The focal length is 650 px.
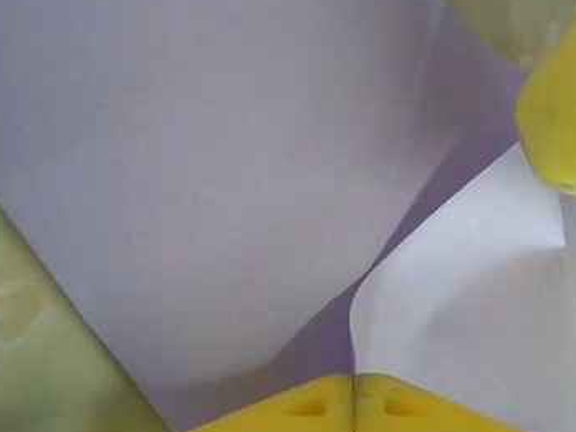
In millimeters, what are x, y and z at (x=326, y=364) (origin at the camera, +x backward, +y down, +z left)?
(-104, 23, -6)

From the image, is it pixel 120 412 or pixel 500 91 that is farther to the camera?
pixel 500 91

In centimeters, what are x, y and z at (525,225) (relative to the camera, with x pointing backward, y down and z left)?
(-12.4, 0.2, -4.7)

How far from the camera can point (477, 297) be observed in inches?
4.54

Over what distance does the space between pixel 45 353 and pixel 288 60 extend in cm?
6.3

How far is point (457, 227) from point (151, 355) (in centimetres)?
5.8

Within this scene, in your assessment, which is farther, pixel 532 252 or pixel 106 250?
pixel 532 252

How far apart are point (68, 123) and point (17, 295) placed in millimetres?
26

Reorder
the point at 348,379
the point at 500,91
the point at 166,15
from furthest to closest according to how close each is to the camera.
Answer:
the point at 500,91
the point at 166,15
the point at 348,379

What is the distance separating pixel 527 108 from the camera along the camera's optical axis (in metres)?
0.092

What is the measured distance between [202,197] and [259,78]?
0.082ft

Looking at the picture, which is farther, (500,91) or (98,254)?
(500,91)

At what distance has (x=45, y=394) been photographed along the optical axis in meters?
0.089

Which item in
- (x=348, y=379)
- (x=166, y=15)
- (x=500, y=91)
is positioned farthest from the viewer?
(x=500, y=91)

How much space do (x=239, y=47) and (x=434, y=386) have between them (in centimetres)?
6.7

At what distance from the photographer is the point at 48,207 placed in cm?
9.5

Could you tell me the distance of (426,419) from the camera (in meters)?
0.077

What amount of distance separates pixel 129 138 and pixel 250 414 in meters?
0.047

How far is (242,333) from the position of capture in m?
0.100

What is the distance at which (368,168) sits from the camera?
0.117 metres

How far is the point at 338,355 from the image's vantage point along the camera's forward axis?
10.5cm

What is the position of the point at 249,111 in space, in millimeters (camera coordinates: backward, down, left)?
(-111, -18, 7)

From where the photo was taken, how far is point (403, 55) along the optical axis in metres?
0.128
